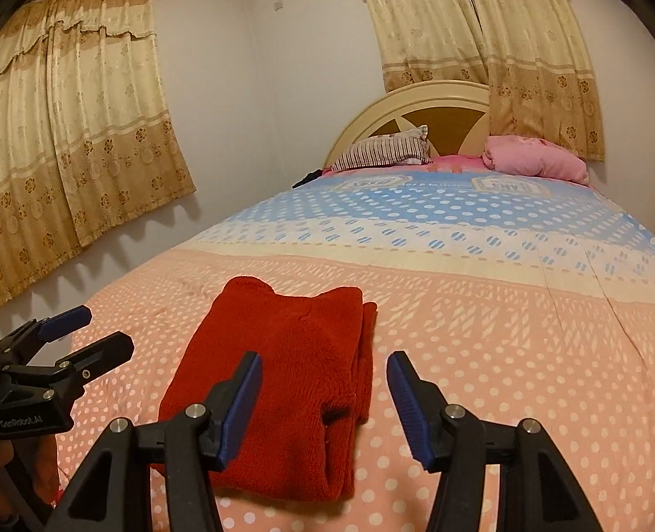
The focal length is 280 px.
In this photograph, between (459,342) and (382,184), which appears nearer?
(459,342)

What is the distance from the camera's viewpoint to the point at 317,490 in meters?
0.126

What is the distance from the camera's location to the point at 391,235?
1.788 feet

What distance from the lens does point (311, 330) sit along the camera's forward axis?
22.8 centimetres

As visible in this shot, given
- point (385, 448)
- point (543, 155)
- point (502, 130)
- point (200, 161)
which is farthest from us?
point (200, 161)

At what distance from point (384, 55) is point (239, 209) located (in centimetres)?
156.1

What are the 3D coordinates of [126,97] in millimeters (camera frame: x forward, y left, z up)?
(1076, 1176, 1040)

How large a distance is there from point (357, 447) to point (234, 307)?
0.221 metres

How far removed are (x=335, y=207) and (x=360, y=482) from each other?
2.460 ft

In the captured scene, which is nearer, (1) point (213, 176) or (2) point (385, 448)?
(2) point (385, 448)

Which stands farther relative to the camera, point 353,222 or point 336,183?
point 336,183

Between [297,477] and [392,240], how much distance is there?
1.487 feet

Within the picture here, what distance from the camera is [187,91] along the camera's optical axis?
145.1cm

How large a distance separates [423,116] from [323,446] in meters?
1.886

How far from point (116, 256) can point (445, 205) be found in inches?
63.68

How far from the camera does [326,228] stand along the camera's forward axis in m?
0.640

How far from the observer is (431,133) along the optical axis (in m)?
1.572

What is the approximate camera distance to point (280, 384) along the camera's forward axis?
0.189 meters

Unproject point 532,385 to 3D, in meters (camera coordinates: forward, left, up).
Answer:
(0.182, -0.189, -0.105)

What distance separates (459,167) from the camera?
1.212 m

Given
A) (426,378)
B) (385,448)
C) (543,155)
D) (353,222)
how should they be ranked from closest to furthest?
1. (385,448)
2. (426,378)
3. (353,222)
4. (543,155)

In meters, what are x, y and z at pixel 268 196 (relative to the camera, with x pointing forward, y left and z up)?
(2.239, 0.490, 0.588)

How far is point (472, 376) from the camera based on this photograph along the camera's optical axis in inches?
8.40
